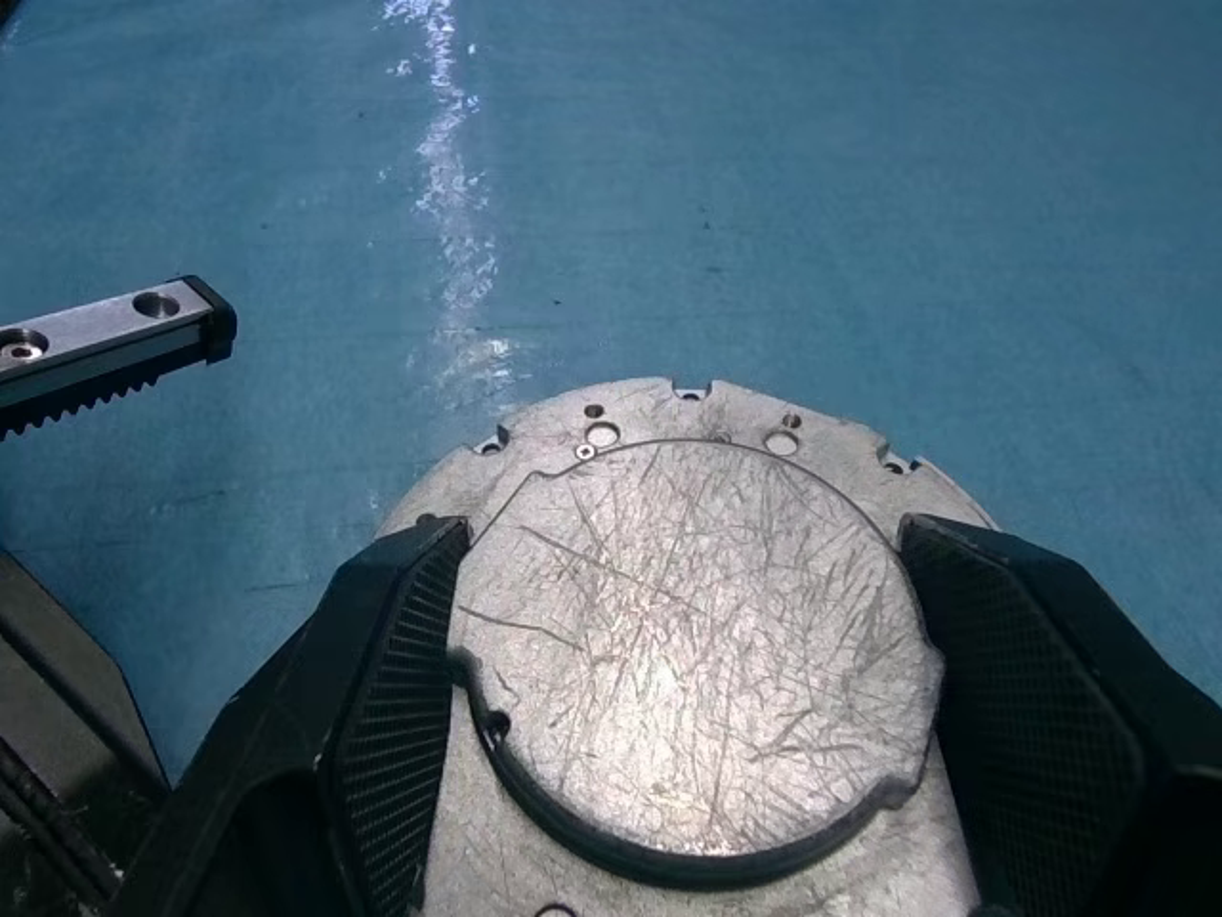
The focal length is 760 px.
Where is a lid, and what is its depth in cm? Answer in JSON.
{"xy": [690, 650], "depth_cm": 8.7}
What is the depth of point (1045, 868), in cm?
6.9
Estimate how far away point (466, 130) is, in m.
0.221
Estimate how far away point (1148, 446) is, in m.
0.168
